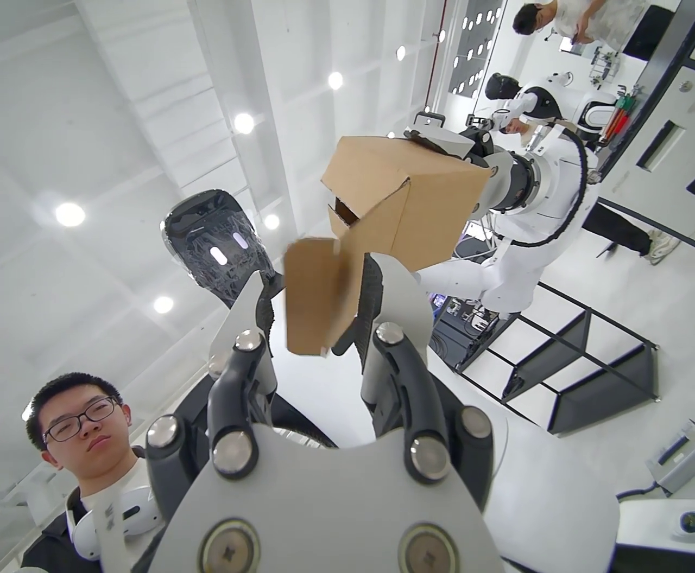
For the point at (149, 291) and the point at (156, 12), whose distance to the camera is larger? -> The point at (149, 291).
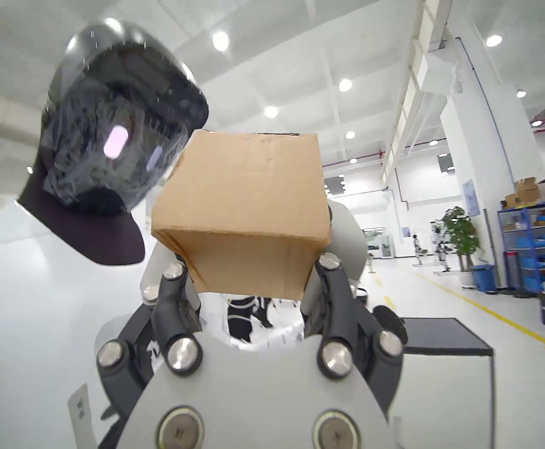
For the point at (345, 191) and the point at (260, 249), whose distance to the camera is larger? -> The point at (345, 191).
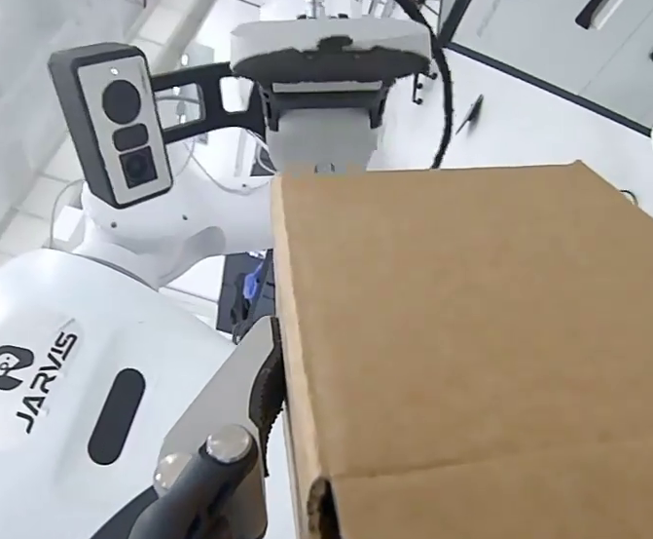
For the point at (386, 440) and the point at (300, 99), whose distance to the camera is larger? -> The point at (300, 99).
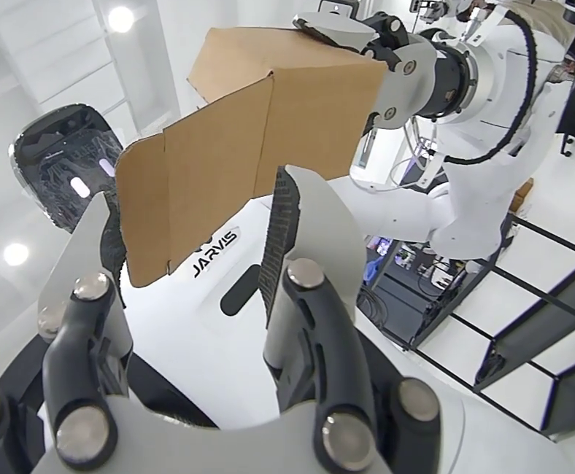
For the point at (342, 307) and the point at (555, 378), whose distance to the camera is larger? -> The point at (555, 378).
